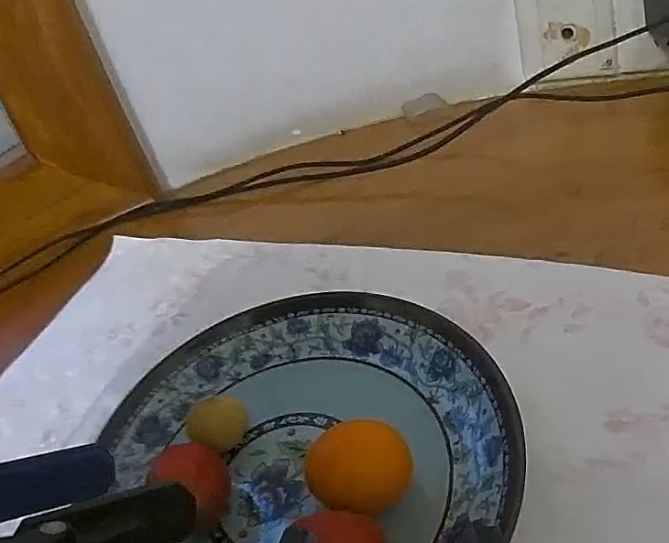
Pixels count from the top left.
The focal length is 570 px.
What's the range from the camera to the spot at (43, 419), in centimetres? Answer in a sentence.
The distance between the lens and the spot at (43, 419) is 27.9 centimetres.

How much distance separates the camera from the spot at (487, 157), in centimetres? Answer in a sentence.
The spot at (487, 157) appears at a camera distance of 38.2 centimetres.

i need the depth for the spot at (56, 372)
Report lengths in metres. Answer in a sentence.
The estimated depth of the spot at (56, 372) from the camera is 0.312 metres.

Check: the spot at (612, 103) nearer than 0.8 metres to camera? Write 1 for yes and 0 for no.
1

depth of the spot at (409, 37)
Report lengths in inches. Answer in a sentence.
Along the camera's viewing axis, the spot at (409, 37) is 17.4 inches out.

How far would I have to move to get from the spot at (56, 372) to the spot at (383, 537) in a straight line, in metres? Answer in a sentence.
In the real scene, the spot at (56, 372) and the spot at (383, 537) are separated by 0.245 metres, point to point.

